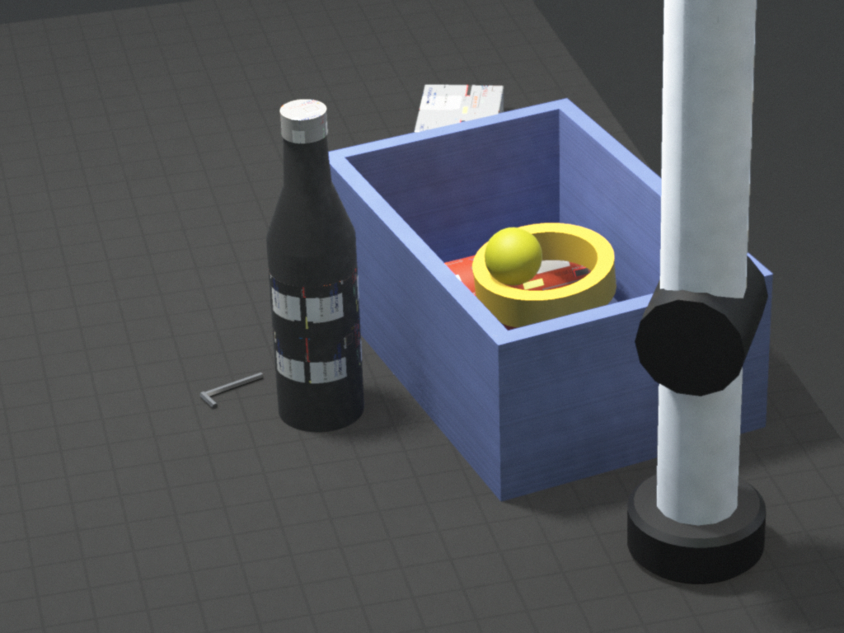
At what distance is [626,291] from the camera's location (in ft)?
6.022

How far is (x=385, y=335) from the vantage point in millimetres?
1780

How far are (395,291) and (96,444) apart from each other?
23.1cm

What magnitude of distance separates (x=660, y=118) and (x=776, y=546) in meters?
2.145

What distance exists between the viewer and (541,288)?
5.847 ft

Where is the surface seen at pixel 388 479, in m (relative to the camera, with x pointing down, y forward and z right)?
(0.108, 1.668, -0.022)

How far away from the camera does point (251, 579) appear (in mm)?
1576

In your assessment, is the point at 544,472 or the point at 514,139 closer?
the point at 544,472

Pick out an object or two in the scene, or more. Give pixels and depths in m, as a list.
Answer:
- hex key (228, 387): 1.768 m
- ball (513, 256): 1.700 m

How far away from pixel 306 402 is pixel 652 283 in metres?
0.270

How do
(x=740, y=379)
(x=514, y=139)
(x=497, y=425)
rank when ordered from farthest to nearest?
(x=514, y=139)
(x=497, y=425)
(x=740, y=379)

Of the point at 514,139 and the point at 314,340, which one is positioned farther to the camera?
the point at 514,139

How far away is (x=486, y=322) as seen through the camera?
5.266 feet

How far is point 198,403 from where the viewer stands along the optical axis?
1.757 meters

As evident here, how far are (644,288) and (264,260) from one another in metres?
0.309

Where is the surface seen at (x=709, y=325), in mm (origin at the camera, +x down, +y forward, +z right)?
(5, 1465, 168)

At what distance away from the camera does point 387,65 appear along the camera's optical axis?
2231 millimetres

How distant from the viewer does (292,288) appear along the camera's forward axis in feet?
5.462
